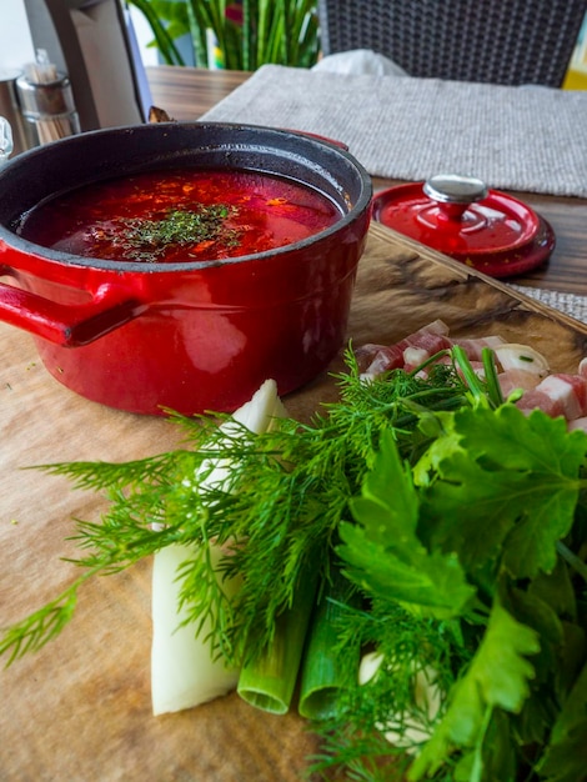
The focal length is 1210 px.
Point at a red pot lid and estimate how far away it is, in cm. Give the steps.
Location: (468, 224)
Opposite edges: (376, 195), (552, 249)
Size in pixels = sqrt((552 - 376)^2 + (249 - 195)^2) = 184 px
Physical size ≈ 10.1 cm
Depth = focal length * physical size / size in pixels = 1210 * 10.1 / 184 = 66.4 cm
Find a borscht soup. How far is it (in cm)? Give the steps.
Location: (180, 216)
Opposite edges: (20, 224), (337, 209)
Size in pixels = sqrt((337 - 20)^2 + (224 - 209)^2) = 317 px
Physical size ≈ 13.9 cm
Depth = focal length * physical size / size in pixels = 1210 * 13.9 / 317 = 53.1 cm
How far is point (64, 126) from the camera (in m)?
0.713
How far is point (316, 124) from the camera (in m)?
0.823
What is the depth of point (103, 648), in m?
0.415
